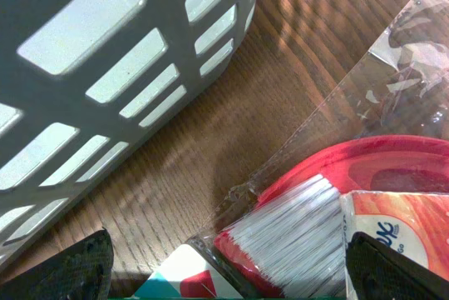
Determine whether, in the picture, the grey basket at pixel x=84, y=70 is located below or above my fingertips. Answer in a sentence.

The grey basket at pixel x=84, y=70 appears above the fingertips in the picture.

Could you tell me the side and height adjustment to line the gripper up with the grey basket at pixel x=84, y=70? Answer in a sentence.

Shift 3 centimeters to the left and 6 centimeters up.

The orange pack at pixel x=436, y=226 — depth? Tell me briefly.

11 centimeters or so.

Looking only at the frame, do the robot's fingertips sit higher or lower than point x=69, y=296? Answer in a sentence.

The robot's fingertips are higher in the frame.

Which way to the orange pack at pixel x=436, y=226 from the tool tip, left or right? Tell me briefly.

Right, judging by the image.

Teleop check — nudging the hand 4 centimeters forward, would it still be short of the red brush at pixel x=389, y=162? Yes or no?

Yes.

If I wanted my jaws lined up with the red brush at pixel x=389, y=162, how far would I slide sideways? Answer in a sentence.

That's 9 centimeters to the right.

